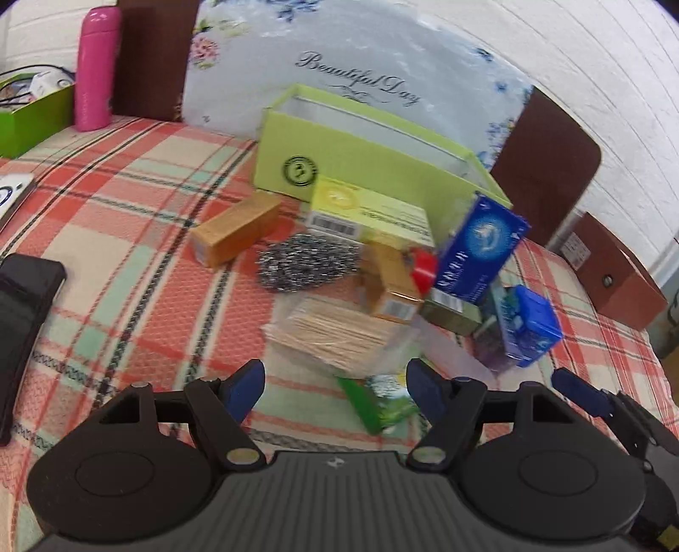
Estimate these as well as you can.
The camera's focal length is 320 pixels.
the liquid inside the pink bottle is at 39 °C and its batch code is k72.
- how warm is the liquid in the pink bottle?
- the liquid in the pink bottle is at 39 °C.
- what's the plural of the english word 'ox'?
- the plural of 'ox' is 'oxen'.
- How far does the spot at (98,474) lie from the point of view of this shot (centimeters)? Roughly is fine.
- About 4 centimeters
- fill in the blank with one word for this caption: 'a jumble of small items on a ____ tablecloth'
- plaid
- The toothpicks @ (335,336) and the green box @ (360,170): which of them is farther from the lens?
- The green box
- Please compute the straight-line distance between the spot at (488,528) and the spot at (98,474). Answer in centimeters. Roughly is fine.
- About 8 centimeters
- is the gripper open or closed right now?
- the gripper is open, with a wide gap between its fingers.
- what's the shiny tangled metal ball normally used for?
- scrubbing dirty pots and pans
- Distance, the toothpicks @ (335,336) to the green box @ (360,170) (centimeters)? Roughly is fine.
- About 17 centimeters
